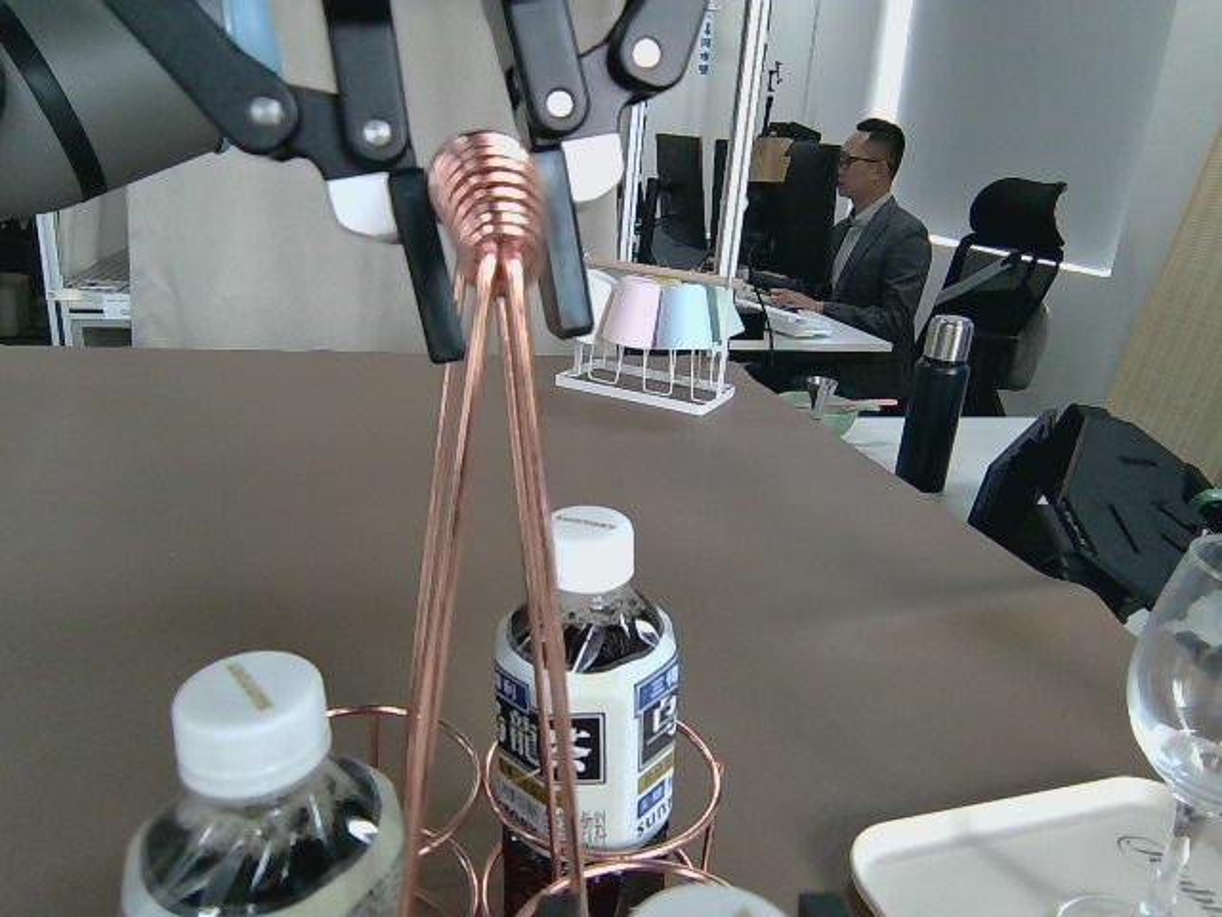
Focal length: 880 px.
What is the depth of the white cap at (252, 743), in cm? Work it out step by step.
Actual span: about 3.1 cm
Endpoints: (239, 656), (261, 793)
Span in the image = sqrt((261 - 239)^2 + (793 - 656)^2) = 139 px
Distance from the camera = focal length * actual span / span in the image = 880 * 3.1 / 139 = 19.6 cm
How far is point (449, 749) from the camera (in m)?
0.502
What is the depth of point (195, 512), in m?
0.767
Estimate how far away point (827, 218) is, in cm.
212.6
